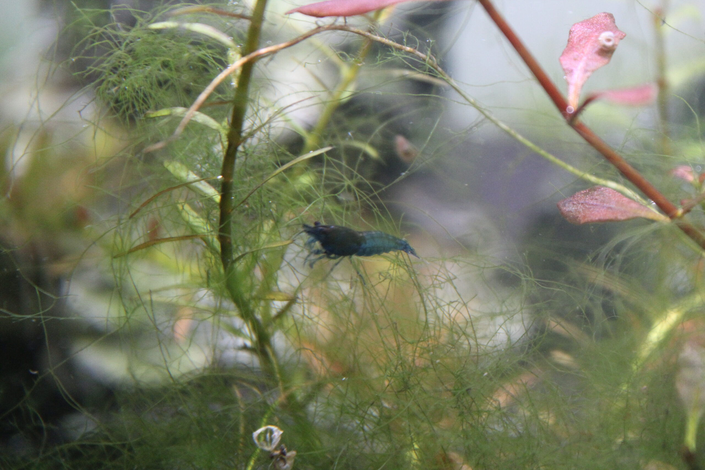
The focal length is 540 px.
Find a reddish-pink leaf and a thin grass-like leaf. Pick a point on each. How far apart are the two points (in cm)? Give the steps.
Reddish-pink leaf: at (603, 207), depth ≈ 9.9 cm
Thin grass-like leaf: at (283, 169), depth ≈ 10.2 cm
Difference across the image ≈ 6.0 cm
Depth difference = 10.2 − 9.9 = 0.3 cm
Straight-line distance = √(difference across the image² + depth difference²) = √(6.0² + 0.3²) = 6.0 cm
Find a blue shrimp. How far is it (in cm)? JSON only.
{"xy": [350, 243], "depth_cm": 10.4}
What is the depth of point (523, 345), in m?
0.123
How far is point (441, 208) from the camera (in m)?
0.143
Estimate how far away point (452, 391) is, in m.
0.110
